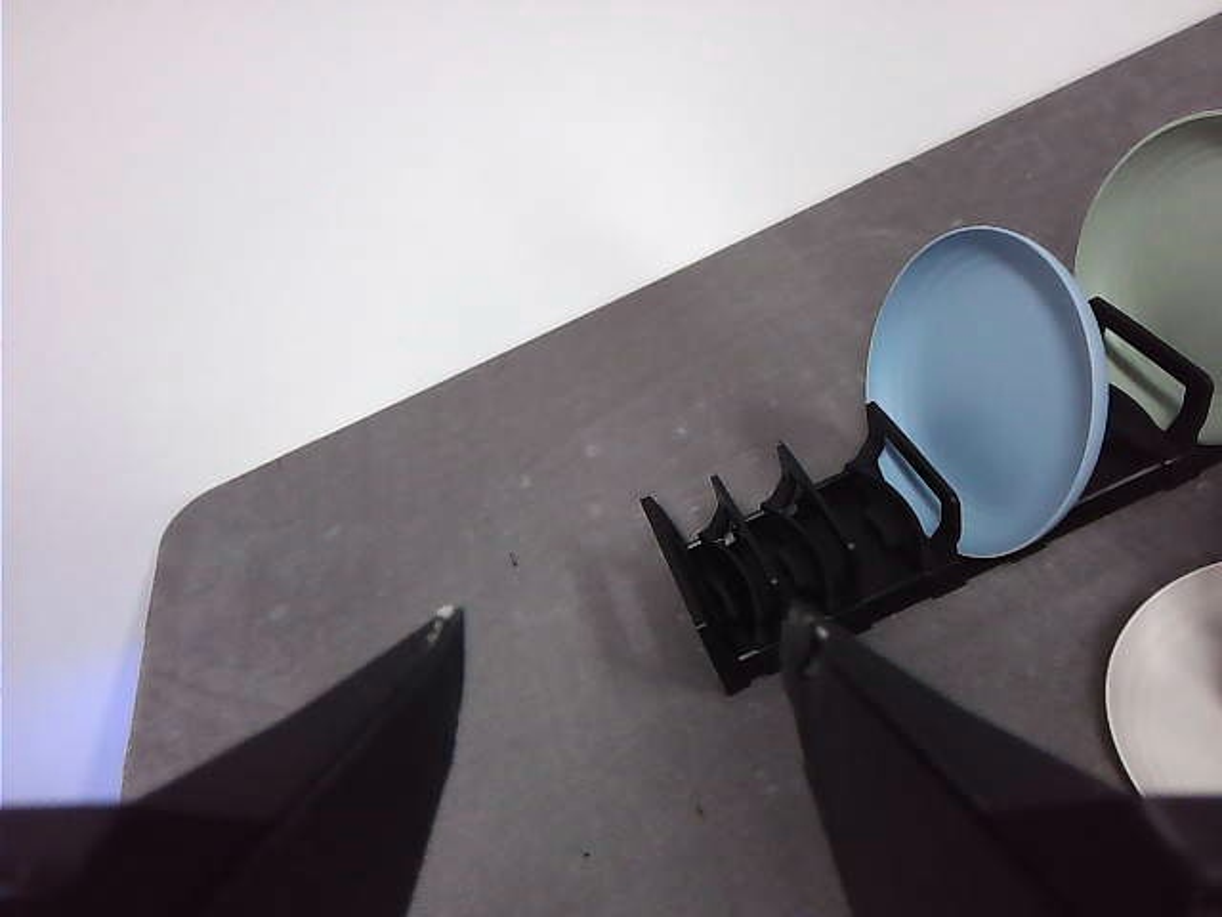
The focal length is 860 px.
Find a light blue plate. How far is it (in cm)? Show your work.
Location: (986, 367)
Endpoints: (919, 253), (1071, 506)
Apparent span = √((1071 - 919)² + (506 - 253)²) = 295 px
Physical span ≈ 18.3 cm
Distance = focal length · physical span / apparent span = 860 · 18.3 / 295 = 53.3 cm
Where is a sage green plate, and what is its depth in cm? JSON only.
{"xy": [1152, 230], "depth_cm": 57.2}
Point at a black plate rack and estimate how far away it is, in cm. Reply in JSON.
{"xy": [825, 553], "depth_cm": 59.2}
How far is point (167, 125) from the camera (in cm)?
69.7
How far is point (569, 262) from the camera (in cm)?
87.3
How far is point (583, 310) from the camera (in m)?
0.912
